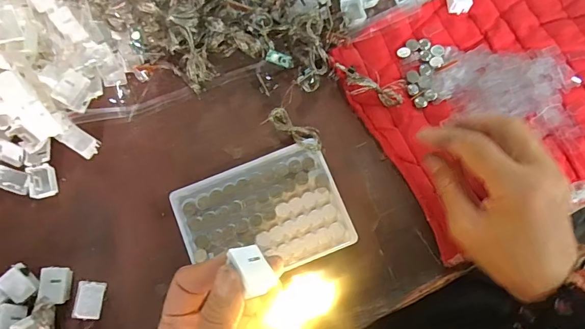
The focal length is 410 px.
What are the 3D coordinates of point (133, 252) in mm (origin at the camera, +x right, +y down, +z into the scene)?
(-128, 71, 329)

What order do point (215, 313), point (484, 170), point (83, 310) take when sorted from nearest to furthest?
1. point (215, 313)
2. point (484, 170)
3. point (83, 310)

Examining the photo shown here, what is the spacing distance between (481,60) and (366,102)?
0.110m

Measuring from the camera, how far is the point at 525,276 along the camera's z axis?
0.864 feet

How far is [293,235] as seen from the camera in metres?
0.335

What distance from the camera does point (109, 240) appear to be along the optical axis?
33.0 cm

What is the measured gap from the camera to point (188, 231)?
0.330 meters

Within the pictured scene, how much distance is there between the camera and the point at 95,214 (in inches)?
13.15

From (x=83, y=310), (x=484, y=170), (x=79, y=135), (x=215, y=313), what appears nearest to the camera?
(x=215, y=313)

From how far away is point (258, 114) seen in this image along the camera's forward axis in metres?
0.362

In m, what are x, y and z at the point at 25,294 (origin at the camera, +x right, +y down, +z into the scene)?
(-0.205, 0.100, 0.314)

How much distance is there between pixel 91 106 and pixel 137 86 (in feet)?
0.141

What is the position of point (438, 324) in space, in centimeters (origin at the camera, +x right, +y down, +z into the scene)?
(18.6, 20.4, 52.2)

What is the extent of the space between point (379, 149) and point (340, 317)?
141 millimetres

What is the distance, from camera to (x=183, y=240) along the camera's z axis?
1.081 feet

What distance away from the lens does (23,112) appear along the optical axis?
1.042 ft

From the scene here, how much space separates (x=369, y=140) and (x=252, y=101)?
109mm

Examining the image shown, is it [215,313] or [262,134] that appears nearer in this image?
[215,313]

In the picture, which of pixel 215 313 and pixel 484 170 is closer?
pixel 215 313

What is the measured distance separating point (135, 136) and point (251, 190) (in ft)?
0.377

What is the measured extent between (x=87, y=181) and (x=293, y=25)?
221 millimetres

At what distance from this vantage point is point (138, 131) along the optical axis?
1.179ft
